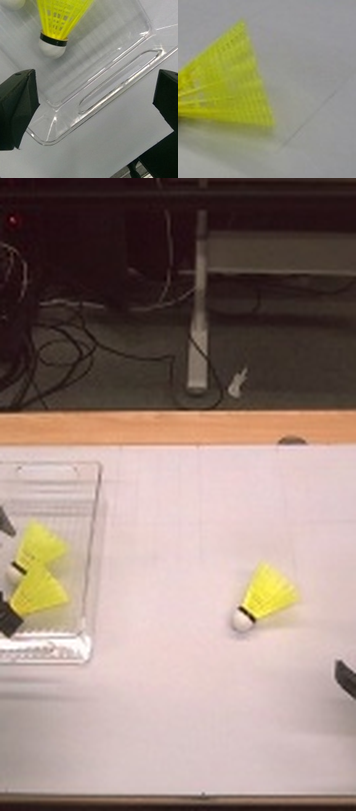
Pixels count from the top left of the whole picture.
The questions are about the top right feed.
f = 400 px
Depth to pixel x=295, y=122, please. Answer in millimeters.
around 247mm

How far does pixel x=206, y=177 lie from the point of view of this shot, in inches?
around 8.1in

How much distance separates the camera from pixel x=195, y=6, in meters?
around 0.398m

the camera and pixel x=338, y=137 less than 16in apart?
yes

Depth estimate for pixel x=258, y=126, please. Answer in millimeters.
around 242mm

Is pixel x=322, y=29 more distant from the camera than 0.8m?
no

